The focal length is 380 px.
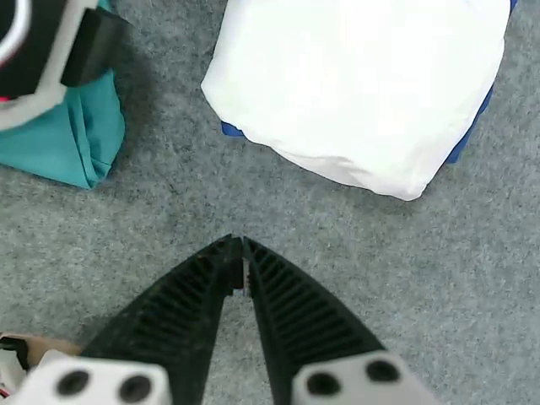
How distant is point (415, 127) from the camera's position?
0.230 meters

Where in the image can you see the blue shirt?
(233,130)

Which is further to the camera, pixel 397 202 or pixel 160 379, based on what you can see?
pixel 397 202

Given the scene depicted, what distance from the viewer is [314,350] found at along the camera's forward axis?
3.37 inches

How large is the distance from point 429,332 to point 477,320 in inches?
1.80

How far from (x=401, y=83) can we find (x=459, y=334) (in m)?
0.220

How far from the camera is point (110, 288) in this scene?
9.92 inches

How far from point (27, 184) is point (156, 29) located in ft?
0.395

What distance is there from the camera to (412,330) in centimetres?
31.0

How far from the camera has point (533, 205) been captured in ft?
1.023

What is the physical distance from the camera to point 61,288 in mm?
246

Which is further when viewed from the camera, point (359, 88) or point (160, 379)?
point (359, 88)

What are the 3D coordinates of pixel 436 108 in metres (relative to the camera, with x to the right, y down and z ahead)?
(0.102, -0.053, 0.230)

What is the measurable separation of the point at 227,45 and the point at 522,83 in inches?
9.11

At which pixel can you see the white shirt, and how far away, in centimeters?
(362, 84), 21.9 centimeters

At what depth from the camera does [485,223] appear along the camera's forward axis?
306 millimetres

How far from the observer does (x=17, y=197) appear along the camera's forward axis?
23.1cm

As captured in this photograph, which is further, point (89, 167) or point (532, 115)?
point (532, 115)

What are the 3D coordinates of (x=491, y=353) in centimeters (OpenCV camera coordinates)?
(19.4, 13.5, 33.0)
